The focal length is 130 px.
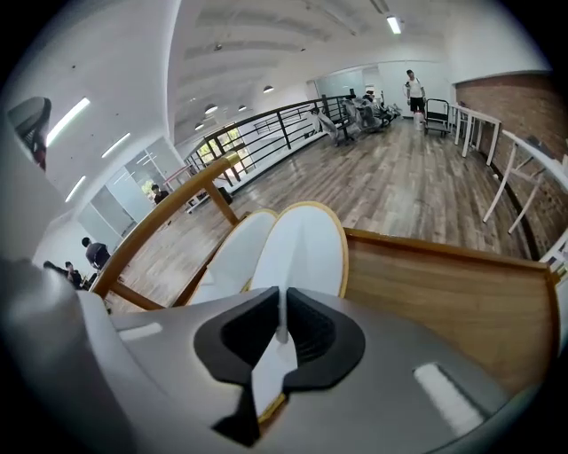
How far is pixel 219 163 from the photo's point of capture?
0.237 m

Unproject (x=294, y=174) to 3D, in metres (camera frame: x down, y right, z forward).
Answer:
(-0.726, 0.152, 1.975)

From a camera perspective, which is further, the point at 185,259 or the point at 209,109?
the point at 209,109

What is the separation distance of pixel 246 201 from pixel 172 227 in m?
1.835

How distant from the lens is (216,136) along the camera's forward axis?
1710 mm

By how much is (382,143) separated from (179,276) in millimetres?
3698

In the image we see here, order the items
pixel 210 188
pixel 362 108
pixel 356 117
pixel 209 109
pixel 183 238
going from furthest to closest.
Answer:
1. pixel 209 109
2. pixel 356 117
3. pixel 362 108
4. pixel 183 238
5. pixel 210 188

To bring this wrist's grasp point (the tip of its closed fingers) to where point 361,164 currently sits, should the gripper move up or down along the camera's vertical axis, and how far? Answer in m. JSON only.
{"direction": "up", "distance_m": 0.835}

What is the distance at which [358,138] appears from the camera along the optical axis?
2.387m

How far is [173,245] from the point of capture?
5.748 feet

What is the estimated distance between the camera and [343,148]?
218.8 cm

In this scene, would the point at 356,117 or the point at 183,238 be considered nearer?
the point at 183,238

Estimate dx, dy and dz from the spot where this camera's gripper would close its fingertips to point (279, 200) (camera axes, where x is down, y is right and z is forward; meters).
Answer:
(-0.303, -0.054, 1.473)

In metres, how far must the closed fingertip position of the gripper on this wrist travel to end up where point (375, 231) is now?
1.031

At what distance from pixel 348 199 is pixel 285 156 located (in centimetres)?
192.2

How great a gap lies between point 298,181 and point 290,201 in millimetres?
456

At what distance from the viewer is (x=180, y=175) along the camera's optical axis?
1985 mm

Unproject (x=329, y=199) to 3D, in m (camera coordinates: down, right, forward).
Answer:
(-0.230, 0.459, 1.306)

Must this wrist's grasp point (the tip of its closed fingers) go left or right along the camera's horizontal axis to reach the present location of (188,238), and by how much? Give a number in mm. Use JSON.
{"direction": "left", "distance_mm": 1396}

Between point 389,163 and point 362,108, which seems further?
point 362,108

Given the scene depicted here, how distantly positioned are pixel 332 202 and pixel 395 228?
0.605m

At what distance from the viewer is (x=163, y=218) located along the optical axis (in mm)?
166

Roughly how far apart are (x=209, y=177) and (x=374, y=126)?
11.877 feet

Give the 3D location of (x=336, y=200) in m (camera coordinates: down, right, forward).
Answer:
(-0.205, 0.513, 1.252)

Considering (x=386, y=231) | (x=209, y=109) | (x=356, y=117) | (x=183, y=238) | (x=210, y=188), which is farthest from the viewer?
(x=209, y=109)

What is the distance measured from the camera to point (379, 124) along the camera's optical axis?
221.7 centimetres

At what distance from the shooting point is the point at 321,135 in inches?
123.78
